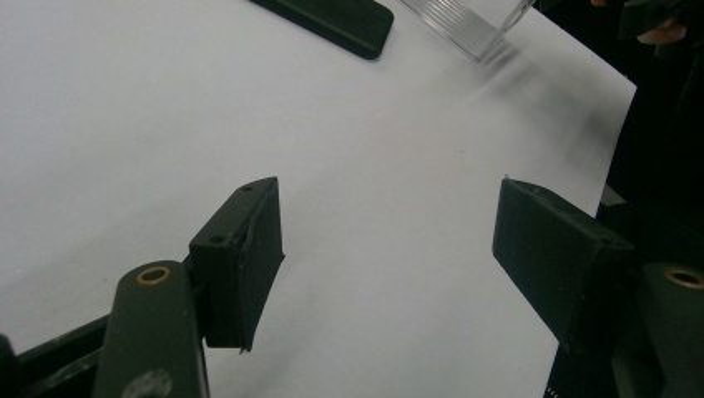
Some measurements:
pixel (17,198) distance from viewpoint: 0.147 metres
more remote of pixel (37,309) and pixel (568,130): Pixel (568,130)
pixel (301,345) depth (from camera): 0.158 metres
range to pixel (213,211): 0.175 metres
